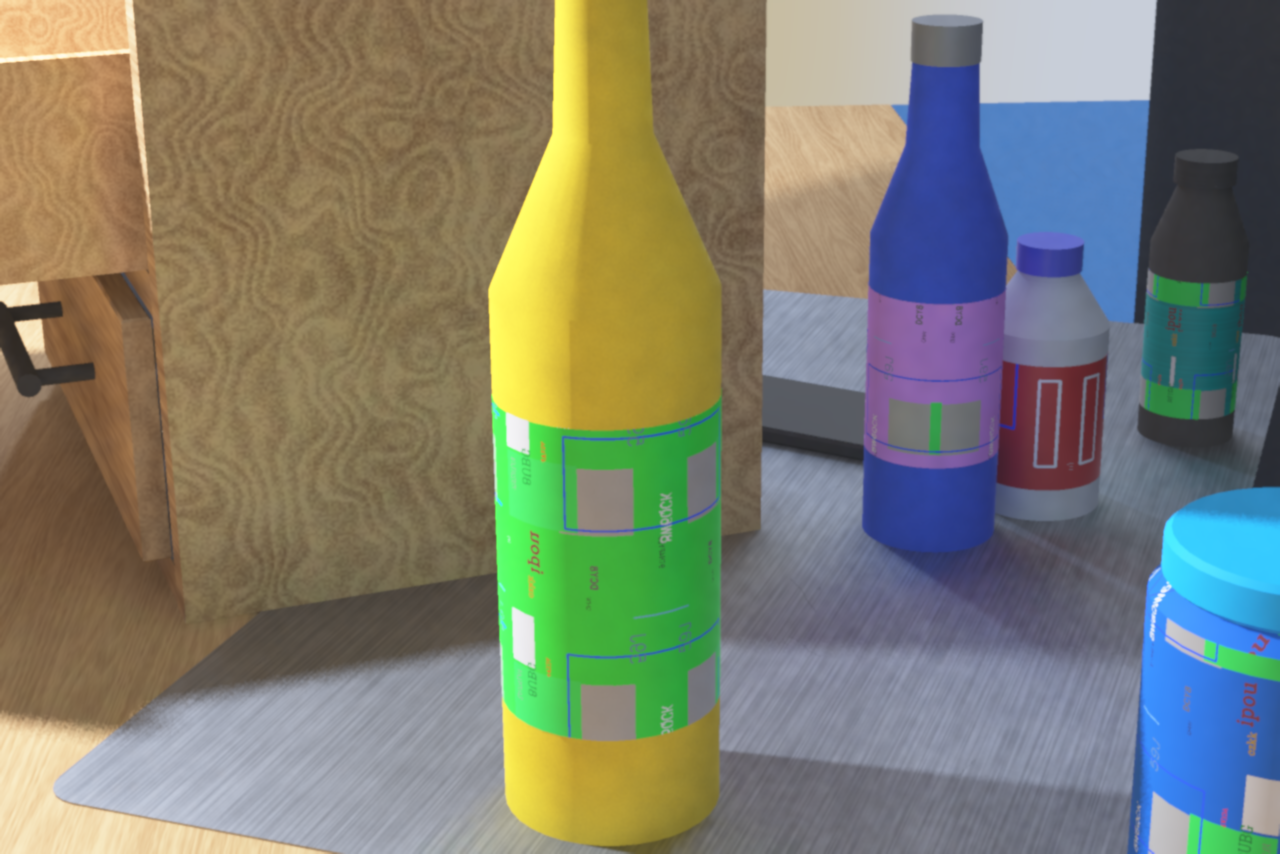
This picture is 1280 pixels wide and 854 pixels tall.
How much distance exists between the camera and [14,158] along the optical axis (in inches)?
33.95

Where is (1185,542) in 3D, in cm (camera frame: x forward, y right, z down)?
(64.8, 16.0, 3.4)

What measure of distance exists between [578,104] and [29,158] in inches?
11.10

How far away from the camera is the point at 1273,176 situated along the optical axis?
160.6 cm

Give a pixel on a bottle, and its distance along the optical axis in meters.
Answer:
(1051,384), 0.994 meters

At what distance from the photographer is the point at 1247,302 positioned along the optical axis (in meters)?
1.672

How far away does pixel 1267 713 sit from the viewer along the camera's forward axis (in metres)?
0.627

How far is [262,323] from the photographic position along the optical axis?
0.891 metres

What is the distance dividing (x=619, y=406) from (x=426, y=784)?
17.8cm

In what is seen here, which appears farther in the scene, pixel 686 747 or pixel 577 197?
pixel 686 747

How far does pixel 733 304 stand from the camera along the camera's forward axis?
3.178ft

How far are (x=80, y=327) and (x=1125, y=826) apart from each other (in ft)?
1.769

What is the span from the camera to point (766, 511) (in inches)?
40.59

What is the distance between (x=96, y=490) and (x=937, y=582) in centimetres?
40.8

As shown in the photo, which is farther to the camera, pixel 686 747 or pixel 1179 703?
pixel 686 747

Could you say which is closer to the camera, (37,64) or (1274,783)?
(1274,783)

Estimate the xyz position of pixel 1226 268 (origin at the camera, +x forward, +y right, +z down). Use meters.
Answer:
(1.075, 0.285, -0.077)

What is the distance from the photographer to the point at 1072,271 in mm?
993
